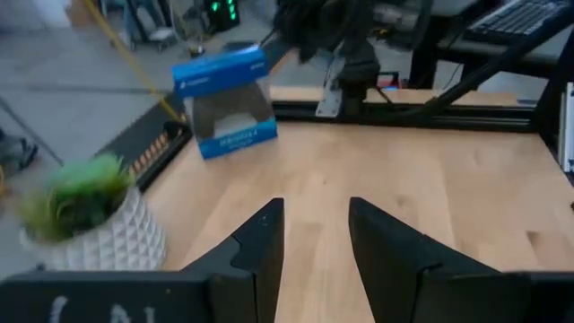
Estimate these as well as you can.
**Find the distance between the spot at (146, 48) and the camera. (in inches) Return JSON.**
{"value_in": 162.0}

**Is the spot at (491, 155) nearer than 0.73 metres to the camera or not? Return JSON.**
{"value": true}

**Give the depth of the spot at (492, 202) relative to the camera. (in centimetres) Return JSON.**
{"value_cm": 44.8}

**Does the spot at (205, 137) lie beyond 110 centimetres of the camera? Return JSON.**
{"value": false}

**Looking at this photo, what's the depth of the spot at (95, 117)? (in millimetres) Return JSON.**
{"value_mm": 2662}

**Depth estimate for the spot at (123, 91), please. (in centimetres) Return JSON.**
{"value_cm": 304.9}

